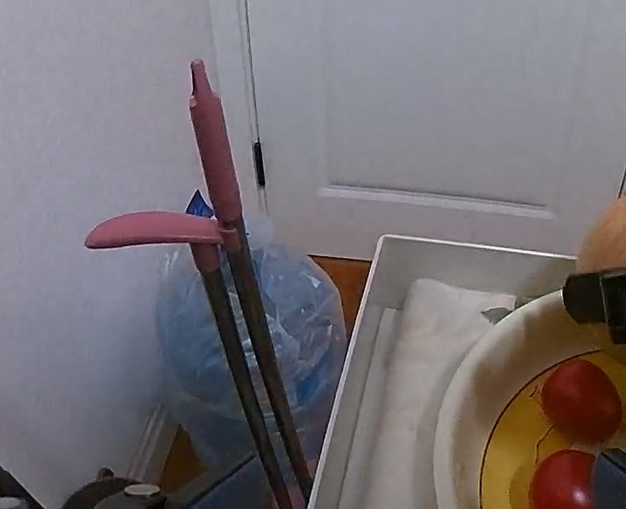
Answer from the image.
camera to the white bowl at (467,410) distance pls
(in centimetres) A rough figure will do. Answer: 23
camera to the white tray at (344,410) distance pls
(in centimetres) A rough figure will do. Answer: 22
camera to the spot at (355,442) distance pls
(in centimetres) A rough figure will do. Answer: 23
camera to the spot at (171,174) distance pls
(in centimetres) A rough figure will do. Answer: 110
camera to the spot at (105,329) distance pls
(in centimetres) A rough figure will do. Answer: 93
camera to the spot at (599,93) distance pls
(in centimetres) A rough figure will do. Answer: 106
